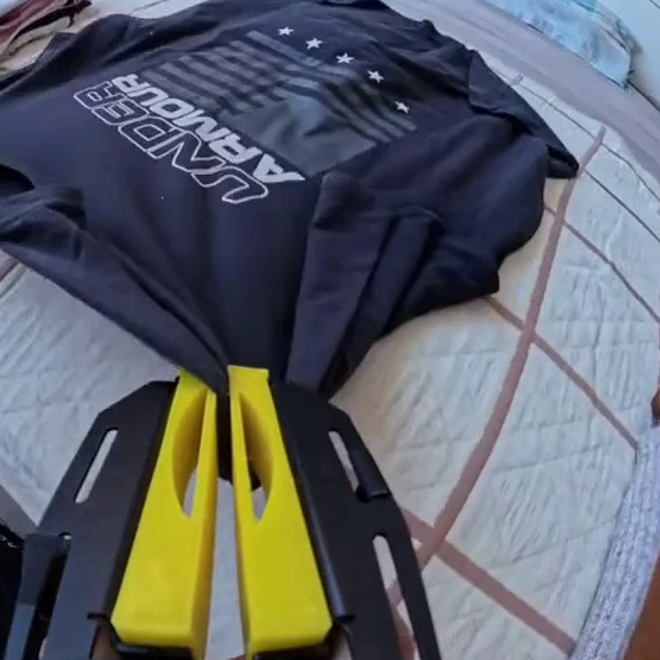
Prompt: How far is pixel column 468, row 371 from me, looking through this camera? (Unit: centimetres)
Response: 27.8 centimetres, roughly.

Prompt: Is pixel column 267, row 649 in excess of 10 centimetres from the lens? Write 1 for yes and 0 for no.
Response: 0

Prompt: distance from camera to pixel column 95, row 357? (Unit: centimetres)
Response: 22.1 centimetres or so.

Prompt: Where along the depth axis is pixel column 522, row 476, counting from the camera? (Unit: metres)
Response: Looks like 0.251 metres.

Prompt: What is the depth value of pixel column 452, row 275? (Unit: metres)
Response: 0.302 metres.

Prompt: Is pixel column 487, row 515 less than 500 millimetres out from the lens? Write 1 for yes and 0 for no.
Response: 1

